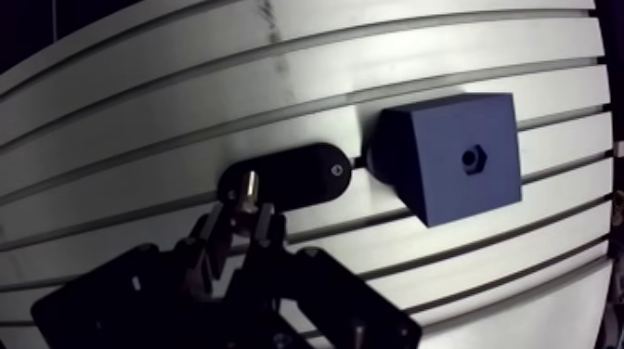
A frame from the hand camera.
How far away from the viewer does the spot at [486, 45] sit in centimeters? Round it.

25

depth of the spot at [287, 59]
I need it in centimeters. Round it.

26

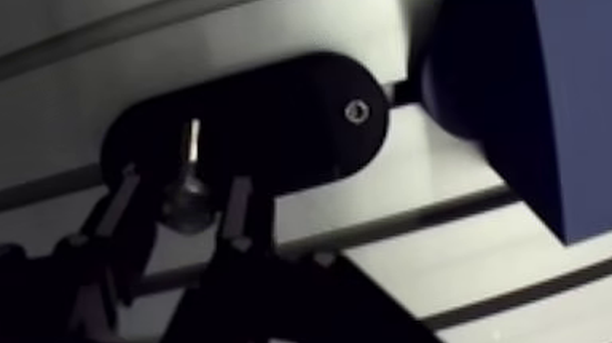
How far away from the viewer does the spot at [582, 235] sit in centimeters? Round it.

16

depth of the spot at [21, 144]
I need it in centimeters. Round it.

22

